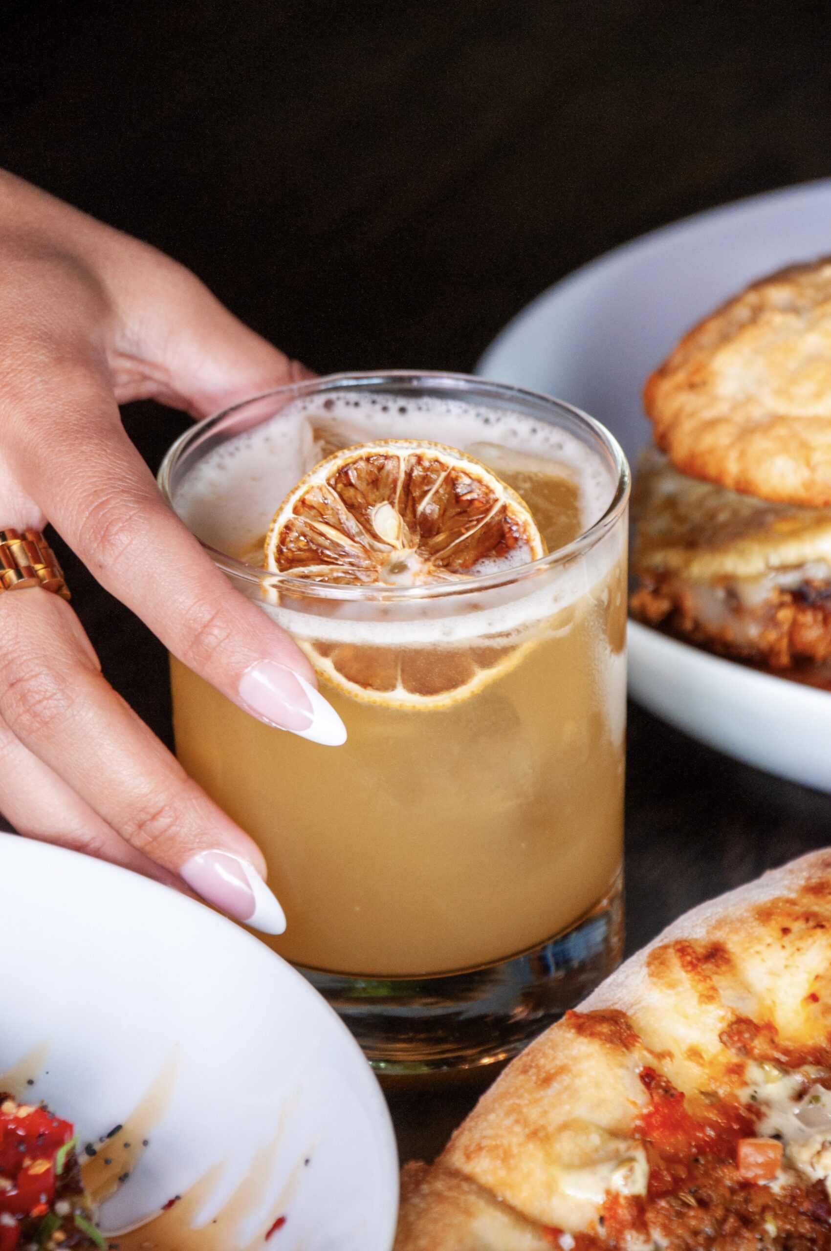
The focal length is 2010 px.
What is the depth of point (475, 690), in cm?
34.7
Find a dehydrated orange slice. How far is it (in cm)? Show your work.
Location: (403, 550)
Edge pixels: (376, 442), (438, 707)
Apparent size = √((438 - 376)² + (707 - 442)²) = 272 px
True size ≈ 4.8 cm
Distance = focal length · true size / apparent size = 2010 · 4.8 / 272 = 35.5 cm
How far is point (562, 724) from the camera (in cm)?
36.2
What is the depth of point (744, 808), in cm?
43.2
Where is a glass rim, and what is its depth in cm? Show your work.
Location: (427, 591)
Edge pixels: (160, 489), (630, 485)
Apparent size = √((630 - 160)² + (489 - 485)²) = 470 px
True size ≈ 8.2 cm
Distance = focal length · true size / apparent size = 2010 · 8.2 / 470 = 35.1 cm
